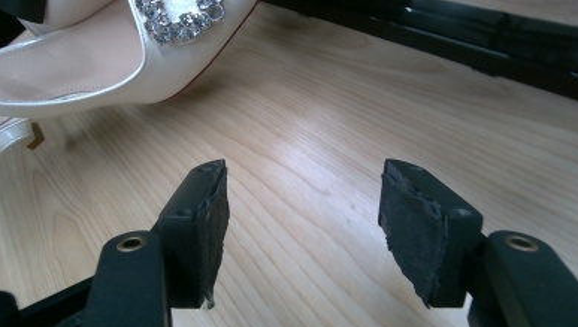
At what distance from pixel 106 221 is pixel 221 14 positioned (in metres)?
0.146

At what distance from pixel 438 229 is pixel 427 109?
0.116m

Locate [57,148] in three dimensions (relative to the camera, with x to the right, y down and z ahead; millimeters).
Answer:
(-192, -12, 261)

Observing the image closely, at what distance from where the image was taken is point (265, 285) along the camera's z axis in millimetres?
153

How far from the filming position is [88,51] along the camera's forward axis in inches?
7.55

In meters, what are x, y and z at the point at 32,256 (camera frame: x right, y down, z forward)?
(-0.173, 0.063, 0.211)

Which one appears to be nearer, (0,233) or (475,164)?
(475,164)

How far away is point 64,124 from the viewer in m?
0.274

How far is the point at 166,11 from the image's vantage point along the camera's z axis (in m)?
0.162

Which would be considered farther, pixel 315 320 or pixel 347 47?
pixel 347 47

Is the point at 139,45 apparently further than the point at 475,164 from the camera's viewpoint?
Yes

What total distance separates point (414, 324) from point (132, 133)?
21.8 centimetres

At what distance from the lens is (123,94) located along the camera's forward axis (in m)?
0.173

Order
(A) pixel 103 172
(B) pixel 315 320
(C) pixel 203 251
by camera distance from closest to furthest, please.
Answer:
(C) pixel 203 251 → (B) pixel 315 320 → (A) pixel 103 172

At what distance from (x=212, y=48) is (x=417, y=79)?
0.115 metres

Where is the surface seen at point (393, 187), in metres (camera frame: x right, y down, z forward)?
(0.028, 0.007, 0.089)

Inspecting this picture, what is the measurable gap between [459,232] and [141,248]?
6.6 centimetres

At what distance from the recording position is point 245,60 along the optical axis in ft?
0.778

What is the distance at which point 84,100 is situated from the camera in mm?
166

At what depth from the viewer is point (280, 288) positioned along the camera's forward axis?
15.0 centimetres

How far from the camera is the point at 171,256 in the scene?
0.069 meters

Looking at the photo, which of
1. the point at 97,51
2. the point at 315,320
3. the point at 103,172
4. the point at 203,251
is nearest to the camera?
the point at 203,251

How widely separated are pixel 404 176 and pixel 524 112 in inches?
4.27
